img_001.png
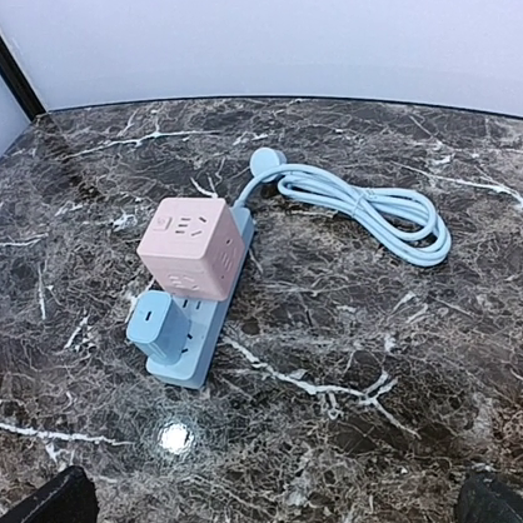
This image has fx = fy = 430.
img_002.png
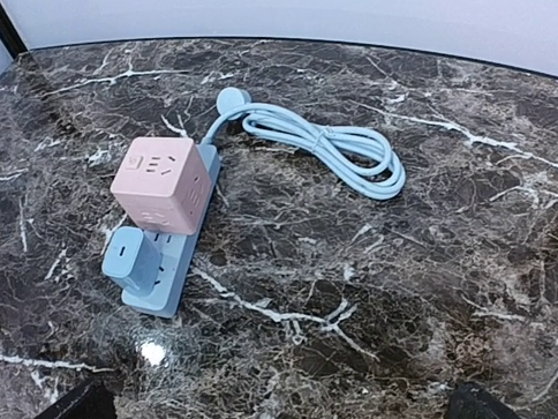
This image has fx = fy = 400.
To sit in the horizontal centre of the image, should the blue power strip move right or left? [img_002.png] right
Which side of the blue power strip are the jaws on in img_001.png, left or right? right
